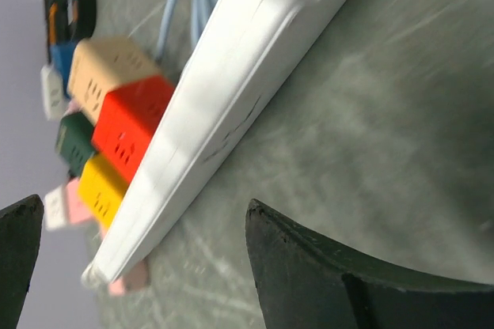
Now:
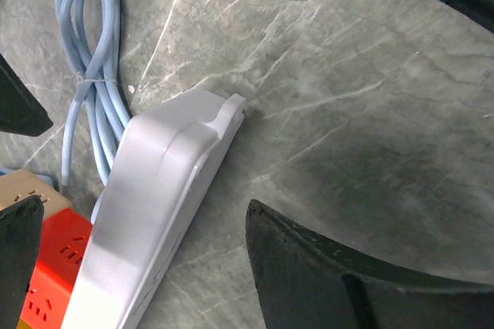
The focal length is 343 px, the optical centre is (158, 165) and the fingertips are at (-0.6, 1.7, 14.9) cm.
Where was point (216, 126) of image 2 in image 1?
out of view
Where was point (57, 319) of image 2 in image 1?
[137, 161]
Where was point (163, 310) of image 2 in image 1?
[226, 179]
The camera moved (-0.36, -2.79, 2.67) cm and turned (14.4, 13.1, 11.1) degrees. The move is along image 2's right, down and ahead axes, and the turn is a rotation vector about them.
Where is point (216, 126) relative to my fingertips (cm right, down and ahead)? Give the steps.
Match in image 1: out of view, so can't triangulate
Depth by eye: about 13.2 cm
Right of the camera = (x - centre x) * depth / focal length = (216 - 158) * 13.2 / 343 = 2.2 cm
Down from the camera = (y - centre y) * depth / focal length = (126 - 165) * 13.2 / 343 = -1.5 cm
Offset = (right, down, depth) - fingertips = (2.2, -1.5, 13.2) - (-0.6, 1.7, 14.9) = (2.8, -3.2, -1.7) cm
Between the fingers? no
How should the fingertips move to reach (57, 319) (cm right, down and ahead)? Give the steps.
Match in image 1: (137, 161)
Lens distortion: small
Corrected for the turn = (137, 161) rotated by (-14.4, -13.1, -11.1) degrees = (62, 263)
Disparity in y = 263 - 319 = -56 px
Pixels from centre = 263 - 165 = 98 px
Depth = (focal length * move down - pixels from centre * move ahead) / disparity = (343 * (-2.79) - 98 * 2.67) / (-56) = (-956.97 - 261.66) / (-56) = -1218.63 / (-56) = 21.8 cm
Right of the camera = (x - centre x) * depth / focal length = (57 - 158) * 21.8 / 343 = -6.4 cm
Down from the camera = (y - centre y) * depth / focal length = (319 - 165) * 21.8 / 343 = 9.8 cm
Offset = (right, down, depth) - fingertips = (-6.4, 9.8, 21.8) - (-0.6, 1.7, 14.9) = (-5.8, 8.1, 6.9) cm
Between the fingers? no
